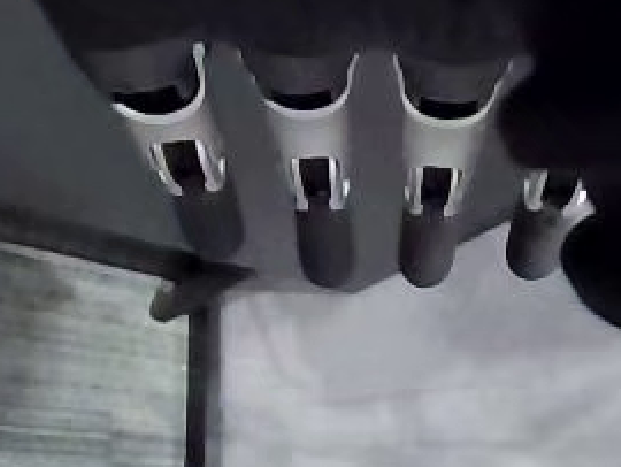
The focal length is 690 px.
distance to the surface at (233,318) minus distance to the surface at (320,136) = 61.7cm
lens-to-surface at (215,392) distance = 73.7cm
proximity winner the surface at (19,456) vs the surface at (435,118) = The surface at (435,118)
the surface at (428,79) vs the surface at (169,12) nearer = The surface at (169,12)
